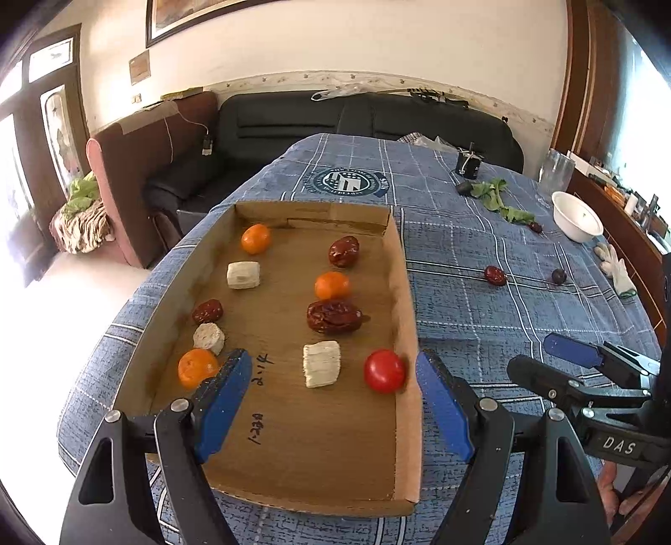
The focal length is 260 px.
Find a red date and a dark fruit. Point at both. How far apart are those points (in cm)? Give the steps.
Red date: pixel (343, 252), depth ≈ 25.9 cm
Dark fruit: pixel (495, 275), depth ≈ 26.7 cm
Gap in the image plane ≈ 18.5 cm
Depth gap = 26.7 - 25.9 = 0.8 cm
Distance = √(gap in the image plane² + depth gap²) = √(18.5² + 0.8²) = 18.5 cm
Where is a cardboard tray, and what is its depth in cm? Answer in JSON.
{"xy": [341, 447], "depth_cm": 14.9}
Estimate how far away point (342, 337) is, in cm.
21.3
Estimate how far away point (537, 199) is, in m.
0.48
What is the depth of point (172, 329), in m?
0.20
